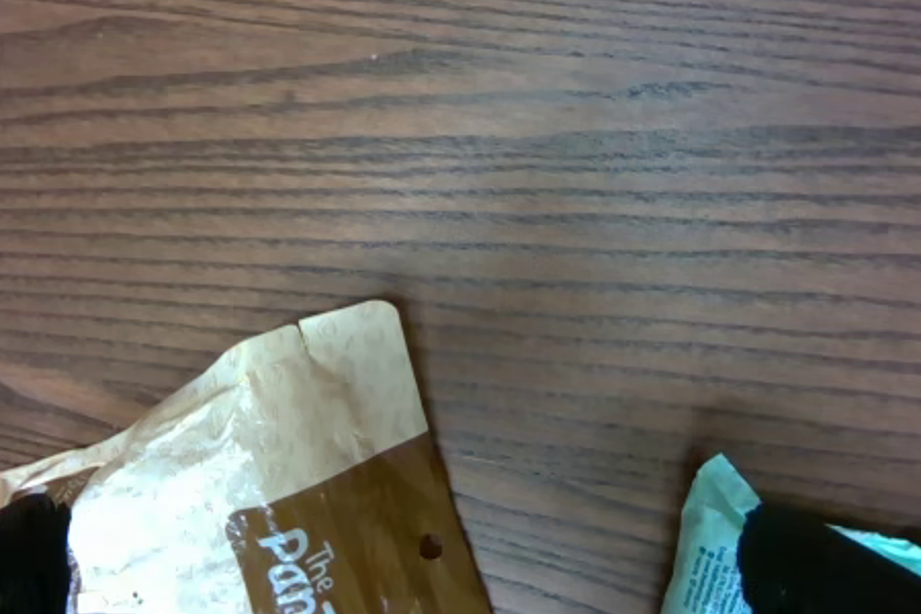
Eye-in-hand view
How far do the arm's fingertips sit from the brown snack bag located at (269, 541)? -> Roughly 4.0 in.
